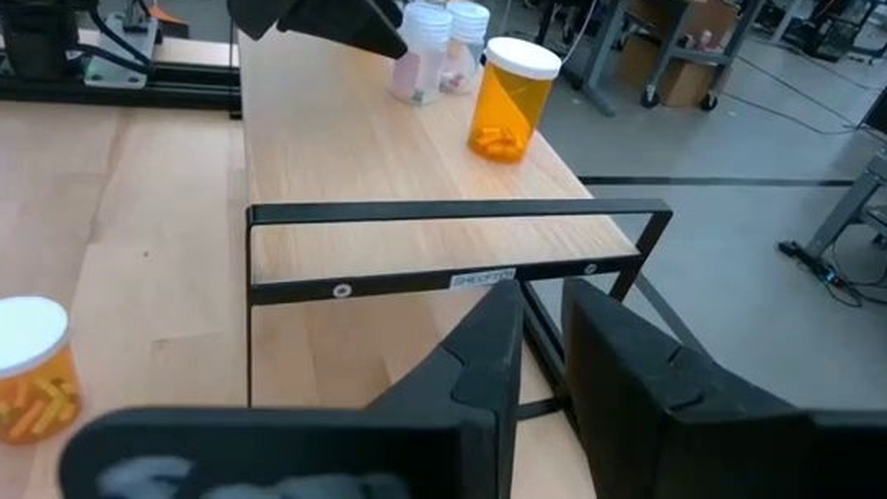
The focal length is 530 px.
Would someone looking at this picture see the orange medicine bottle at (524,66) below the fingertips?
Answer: No.
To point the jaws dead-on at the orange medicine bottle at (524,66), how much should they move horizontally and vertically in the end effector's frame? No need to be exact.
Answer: Right: 1 centimetre, then up: 3 centimetres.
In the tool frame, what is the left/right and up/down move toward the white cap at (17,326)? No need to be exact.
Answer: Shift 24 centimetres to the left and 8 centimetres down.
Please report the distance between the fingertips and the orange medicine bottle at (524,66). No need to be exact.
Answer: 21 centimetres.
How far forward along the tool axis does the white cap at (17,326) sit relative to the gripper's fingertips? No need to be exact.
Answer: 12 centimetres.
